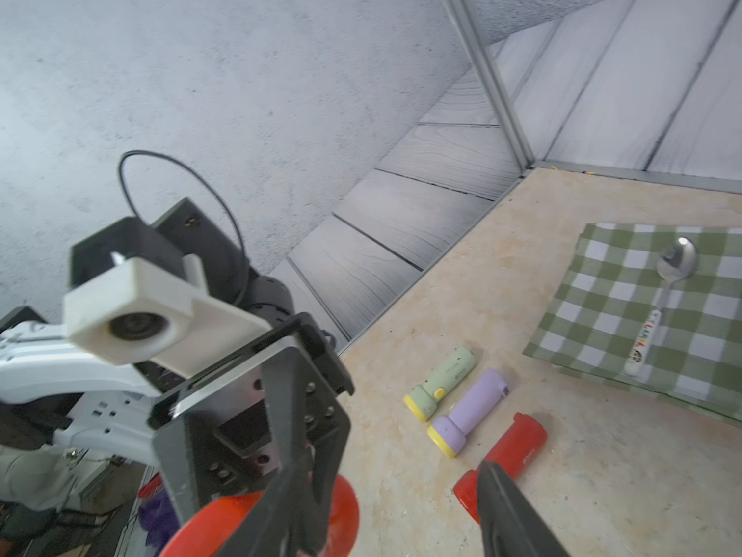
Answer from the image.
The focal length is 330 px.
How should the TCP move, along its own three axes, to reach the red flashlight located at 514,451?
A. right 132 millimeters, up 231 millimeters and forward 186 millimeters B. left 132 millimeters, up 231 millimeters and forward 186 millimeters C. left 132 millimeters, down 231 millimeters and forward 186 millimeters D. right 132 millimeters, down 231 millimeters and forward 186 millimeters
D.
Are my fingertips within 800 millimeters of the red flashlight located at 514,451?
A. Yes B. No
A.
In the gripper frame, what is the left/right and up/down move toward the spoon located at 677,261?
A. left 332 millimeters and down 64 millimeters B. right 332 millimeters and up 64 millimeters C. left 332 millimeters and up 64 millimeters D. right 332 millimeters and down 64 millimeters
D.
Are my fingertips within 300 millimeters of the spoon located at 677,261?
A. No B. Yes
A.
